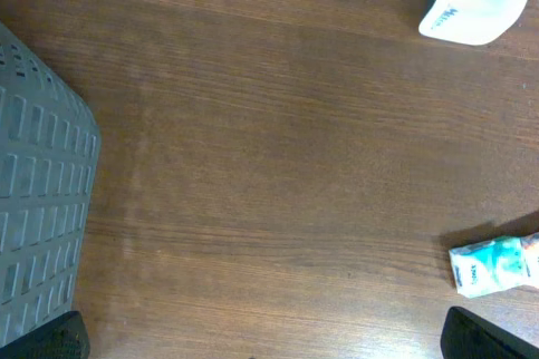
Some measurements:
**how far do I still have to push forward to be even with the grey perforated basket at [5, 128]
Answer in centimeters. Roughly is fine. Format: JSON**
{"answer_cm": 14}

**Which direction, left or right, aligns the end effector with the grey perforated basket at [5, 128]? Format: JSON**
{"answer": "left"}

